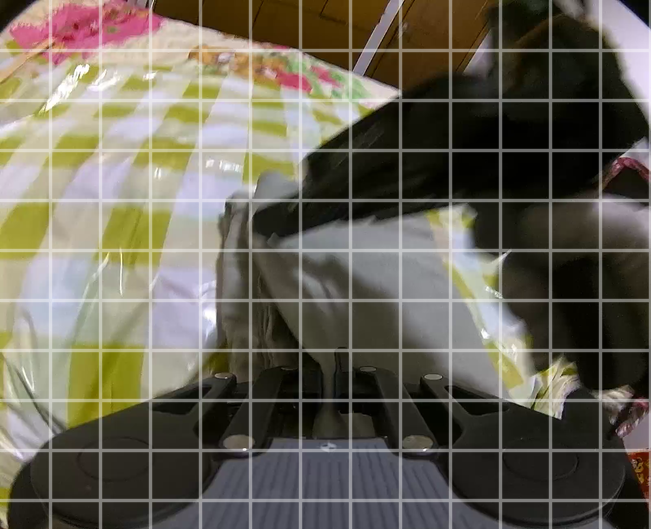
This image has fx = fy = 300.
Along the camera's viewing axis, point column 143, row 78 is 34.4 cm out.
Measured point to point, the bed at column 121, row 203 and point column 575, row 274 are 27.9 cm apart.
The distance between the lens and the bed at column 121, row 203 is 19.0 cm.
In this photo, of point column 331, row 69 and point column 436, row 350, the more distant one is point column 331, row 69.
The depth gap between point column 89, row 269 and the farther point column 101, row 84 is 13.7 cm.
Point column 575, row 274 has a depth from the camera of 8.9 cm.
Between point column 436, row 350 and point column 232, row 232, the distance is 15.4 cm.
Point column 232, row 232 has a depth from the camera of 20.6 cm.
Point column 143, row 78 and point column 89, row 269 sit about 40.1 cm from each other.
